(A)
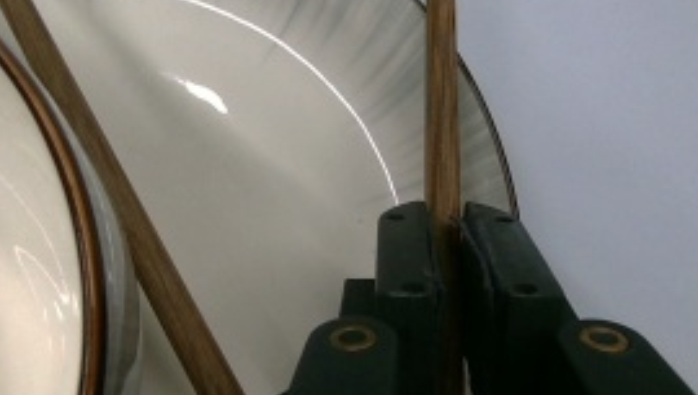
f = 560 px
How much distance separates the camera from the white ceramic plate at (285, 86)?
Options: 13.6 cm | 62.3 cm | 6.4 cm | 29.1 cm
13.6 cm
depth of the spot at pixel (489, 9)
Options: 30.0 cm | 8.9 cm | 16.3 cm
16.3 cm
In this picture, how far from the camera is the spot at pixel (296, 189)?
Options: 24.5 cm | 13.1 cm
13.1 cm
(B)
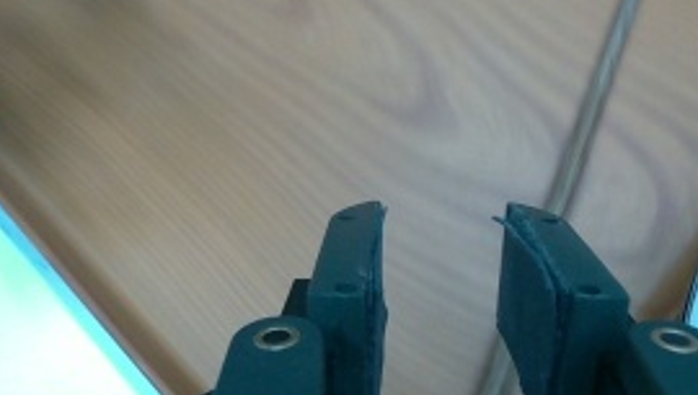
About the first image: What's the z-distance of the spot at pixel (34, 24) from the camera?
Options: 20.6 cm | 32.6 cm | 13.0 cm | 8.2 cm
13.0 cm
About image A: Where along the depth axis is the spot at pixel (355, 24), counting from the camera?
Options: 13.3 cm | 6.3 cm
13.3 cm
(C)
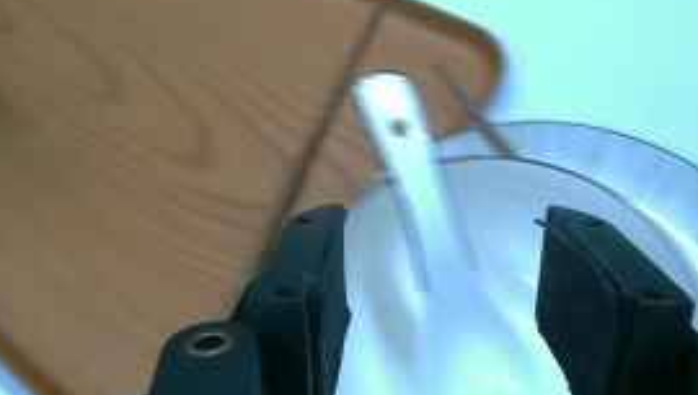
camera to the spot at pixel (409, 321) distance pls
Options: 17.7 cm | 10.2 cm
17.7 cm
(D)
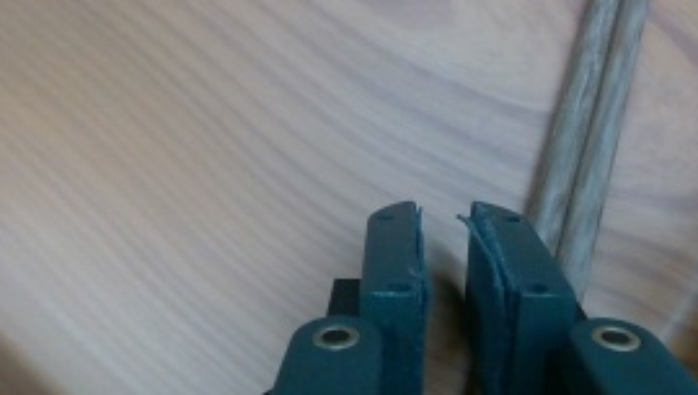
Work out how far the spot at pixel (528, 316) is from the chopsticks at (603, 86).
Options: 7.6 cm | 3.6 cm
7.6 cm
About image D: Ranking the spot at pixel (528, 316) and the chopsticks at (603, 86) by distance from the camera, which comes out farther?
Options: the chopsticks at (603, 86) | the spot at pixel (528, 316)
the chopsticks at (603, 86)
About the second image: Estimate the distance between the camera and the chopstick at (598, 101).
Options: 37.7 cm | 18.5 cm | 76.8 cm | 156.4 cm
18.5 cm
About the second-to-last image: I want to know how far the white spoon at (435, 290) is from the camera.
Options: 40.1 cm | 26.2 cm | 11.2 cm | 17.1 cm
17.1 cm
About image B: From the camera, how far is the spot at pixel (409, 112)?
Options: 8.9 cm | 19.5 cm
19.5 cm
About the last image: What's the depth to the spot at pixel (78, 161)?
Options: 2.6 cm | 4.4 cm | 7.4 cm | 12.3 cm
12.3 cm
